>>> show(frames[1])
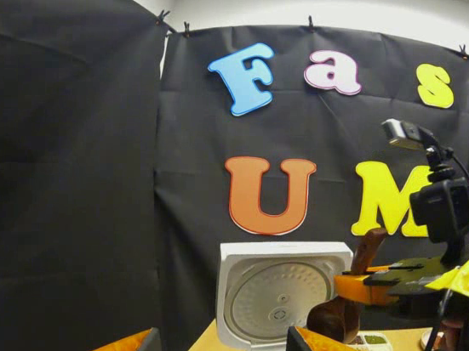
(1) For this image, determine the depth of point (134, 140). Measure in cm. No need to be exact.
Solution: 86 cm.
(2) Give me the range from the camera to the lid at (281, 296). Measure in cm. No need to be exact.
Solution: 39 cm.
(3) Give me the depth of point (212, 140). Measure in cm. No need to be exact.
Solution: 95 cm.
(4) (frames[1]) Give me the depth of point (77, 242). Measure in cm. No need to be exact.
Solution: 65 cm.
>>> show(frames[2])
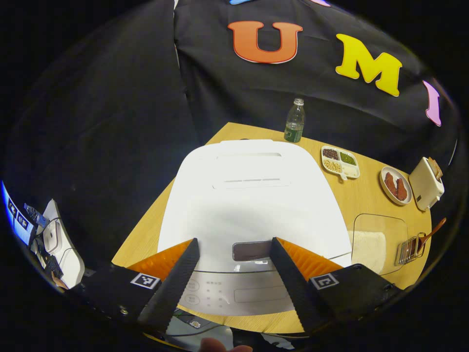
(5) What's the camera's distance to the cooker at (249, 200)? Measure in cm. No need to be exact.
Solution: 19 cm.
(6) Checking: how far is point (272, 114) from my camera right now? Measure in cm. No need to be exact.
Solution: 62 cm.
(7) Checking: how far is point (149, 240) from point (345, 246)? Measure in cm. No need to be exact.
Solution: 37 cm.
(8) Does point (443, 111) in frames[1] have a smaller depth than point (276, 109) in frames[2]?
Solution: No.
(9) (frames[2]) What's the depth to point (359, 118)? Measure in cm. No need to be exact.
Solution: 47 cm.
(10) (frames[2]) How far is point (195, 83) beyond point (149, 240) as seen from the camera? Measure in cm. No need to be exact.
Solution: 31 cm.
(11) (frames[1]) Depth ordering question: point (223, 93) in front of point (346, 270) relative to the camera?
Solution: No.
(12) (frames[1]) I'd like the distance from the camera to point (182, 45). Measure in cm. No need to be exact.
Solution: 103 cm.
